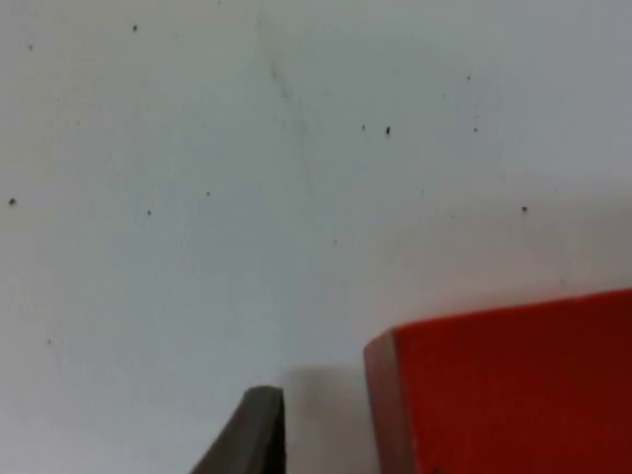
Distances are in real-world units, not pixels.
Operator: Compute the norm of the vector from point (69, 46) to point (416, 51).
Robot: 0.080 m.
Operator: How far does the camera sit from point (568, 74)?
Robot: 0.158 m.
Operator: Not the pixel distance, the real one: how far is point (416, 260) from point (561, 271)?
Robot: 0.032 m.
Operator: Tell me the distance from the camera to point (416, 51).
Robot: 0.158 m.
Operator: Let me know the depth of point (342, 108).
Robot: 0.154 m.
Operator: Find the depth of point (416, 260).
Robot: 0.146 m.
Operator: Does point (133, 283) fall at a range of less than 0.2 m from the camera?
Robot: Yes.
Operator: Taking 0.08 m as the threshold, is point (69, 46) beyond it from the camera?
Robot: Yes.
